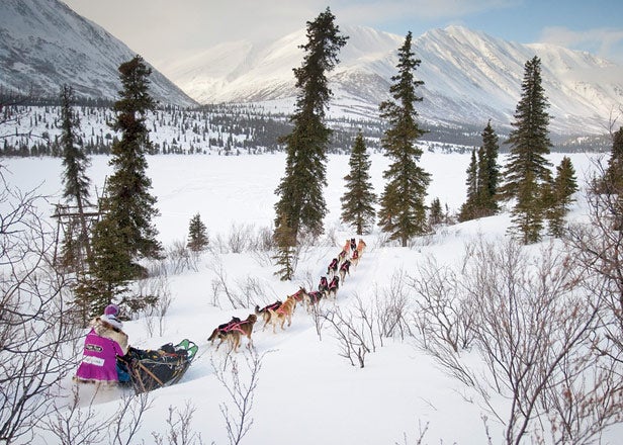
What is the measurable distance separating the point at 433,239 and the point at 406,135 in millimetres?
6384

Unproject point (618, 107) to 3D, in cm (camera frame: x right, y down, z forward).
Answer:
(365, -137, 408)

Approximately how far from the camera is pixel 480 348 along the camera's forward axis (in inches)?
195

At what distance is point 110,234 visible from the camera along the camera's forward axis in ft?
34.5

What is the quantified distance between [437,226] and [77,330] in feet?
82.9

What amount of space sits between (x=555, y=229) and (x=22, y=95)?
59.5 feet

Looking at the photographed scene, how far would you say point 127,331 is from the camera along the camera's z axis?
9.18m

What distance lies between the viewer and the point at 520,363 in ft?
10.9

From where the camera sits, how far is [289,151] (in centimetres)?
1733

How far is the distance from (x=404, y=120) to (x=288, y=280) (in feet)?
32.8

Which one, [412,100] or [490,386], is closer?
[490,386]

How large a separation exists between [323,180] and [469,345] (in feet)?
43.9

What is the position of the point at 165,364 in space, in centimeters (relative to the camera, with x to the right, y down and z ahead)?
(-255, 248, 598)

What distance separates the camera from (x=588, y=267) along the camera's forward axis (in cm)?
344

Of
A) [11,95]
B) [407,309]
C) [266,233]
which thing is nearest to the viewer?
[11,95]

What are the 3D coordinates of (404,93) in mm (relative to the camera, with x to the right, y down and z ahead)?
(4564, -6360, 16922)

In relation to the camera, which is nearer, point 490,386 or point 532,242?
point 490,386

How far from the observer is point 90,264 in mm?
10695

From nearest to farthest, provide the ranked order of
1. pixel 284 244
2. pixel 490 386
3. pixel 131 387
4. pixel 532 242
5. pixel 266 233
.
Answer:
pixel 490 386, pixel 131 387, pixel 284 244, pixel 532 242, pixel 266 233

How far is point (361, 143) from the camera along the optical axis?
91.1ft

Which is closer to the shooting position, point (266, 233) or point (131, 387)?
point (131, 387)

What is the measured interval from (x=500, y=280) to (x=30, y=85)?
8.42 meters

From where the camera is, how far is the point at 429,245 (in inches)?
682
